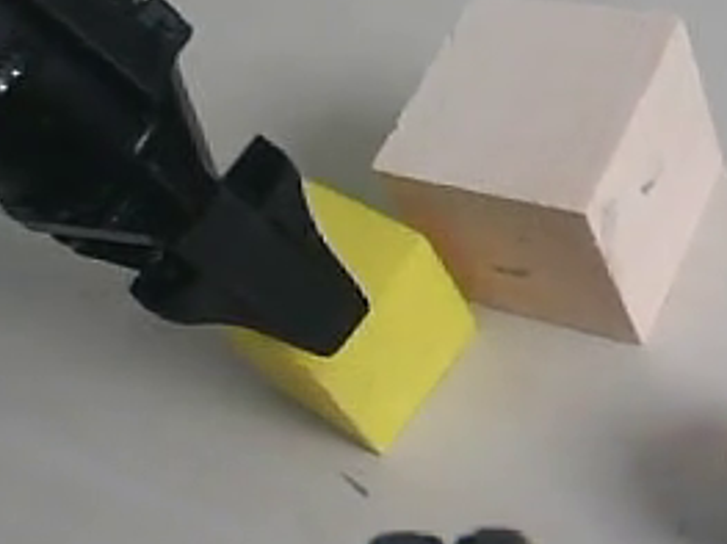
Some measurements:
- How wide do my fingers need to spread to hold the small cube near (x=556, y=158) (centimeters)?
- 11.0 centimeters
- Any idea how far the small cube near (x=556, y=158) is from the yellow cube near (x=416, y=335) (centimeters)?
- 8.7 centimeters
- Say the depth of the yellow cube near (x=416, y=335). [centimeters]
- 46.9 centimeters
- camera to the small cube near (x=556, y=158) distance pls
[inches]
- 16.5 inches
